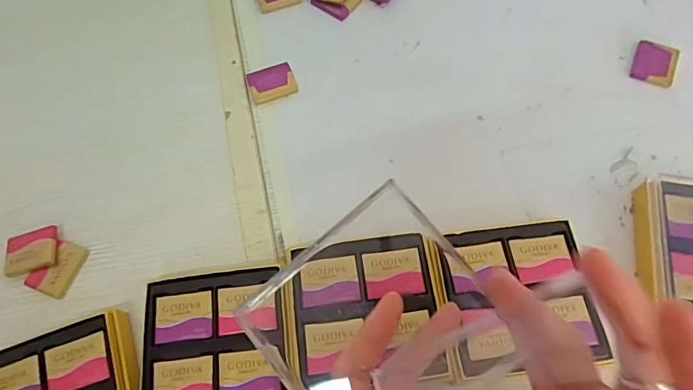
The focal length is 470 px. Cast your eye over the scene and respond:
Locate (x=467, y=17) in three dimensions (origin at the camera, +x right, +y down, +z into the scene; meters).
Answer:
(0.113, -0.166, 0.442)

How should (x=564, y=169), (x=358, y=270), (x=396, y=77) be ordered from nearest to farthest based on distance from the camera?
(x=358, y=270), (x=564, y=169), (x=396, y=77)

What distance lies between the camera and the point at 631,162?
1.226 ft

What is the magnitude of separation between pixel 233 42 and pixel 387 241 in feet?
0.809

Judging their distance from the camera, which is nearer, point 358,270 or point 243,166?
point 358,270

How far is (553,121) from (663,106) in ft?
0.300

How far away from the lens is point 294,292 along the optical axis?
315 mm

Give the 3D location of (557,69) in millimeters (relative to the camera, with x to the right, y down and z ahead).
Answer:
(183, -109, 412)

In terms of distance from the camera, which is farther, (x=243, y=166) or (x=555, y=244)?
(x=243, y=166)

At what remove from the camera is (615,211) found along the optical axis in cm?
35.9

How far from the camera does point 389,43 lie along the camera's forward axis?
0.430m

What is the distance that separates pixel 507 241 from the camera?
0.326 metres

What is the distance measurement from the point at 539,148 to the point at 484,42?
115mm

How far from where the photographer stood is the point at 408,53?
426 millimetres

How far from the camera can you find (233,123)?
404mm

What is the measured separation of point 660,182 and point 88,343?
1.317 ft

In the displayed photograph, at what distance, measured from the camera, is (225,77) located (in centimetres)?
42.5

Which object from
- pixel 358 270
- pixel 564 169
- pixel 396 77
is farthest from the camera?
pixel 396 77

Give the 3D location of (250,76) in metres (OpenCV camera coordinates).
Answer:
(-0.085, -0.104, 0.413)

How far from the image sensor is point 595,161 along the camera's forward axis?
1.236ft

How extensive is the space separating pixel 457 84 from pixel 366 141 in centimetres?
9.6

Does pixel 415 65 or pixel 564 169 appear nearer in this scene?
pixel 564 169

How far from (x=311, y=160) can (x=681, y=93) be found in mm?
313
